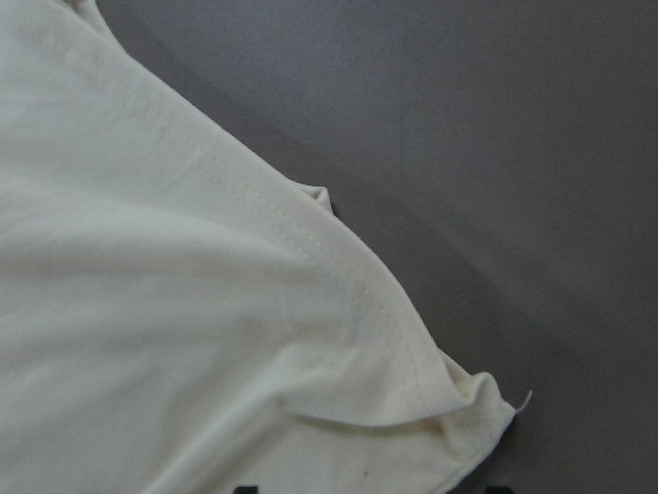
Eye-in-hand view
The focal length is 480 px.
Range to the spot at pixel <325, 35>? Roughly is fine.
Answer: 194 mm
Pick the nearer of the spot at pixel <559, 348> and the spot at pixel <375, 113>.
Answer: the spot at pixel <559, 348>
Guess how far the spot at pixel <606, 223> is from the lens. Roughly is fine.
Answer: 162 mm
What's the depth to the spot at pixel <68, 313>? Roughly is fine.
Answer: 192 mm
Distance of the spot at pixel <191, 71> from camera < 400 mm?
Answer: yes
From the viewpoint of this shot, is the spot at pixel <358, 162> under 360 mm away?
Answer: yes
